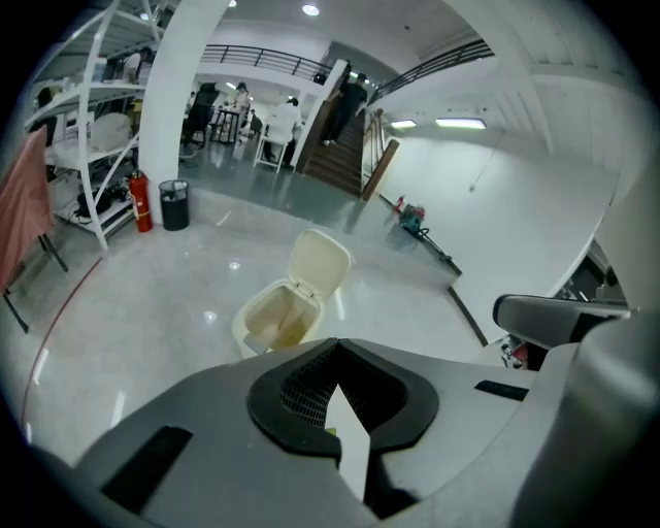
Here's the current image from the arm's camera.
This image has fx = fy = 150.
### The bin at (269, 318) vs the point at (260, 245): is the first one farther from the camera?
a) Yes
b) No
b

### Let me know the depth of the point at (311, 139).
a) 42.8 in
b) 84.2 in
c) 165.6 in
b

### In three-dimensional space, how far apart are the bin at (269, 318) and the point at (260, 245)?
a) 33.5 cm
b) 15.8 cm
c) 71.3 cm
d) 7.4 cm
c

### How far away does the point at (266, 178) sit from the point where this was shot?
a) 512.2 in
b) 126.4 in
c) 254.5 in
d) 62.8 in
d

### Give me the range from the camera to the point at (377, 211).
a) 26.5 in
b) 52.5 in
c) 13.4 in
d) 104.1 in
d

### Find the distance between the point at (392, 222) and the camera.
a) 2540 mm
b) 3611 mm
a

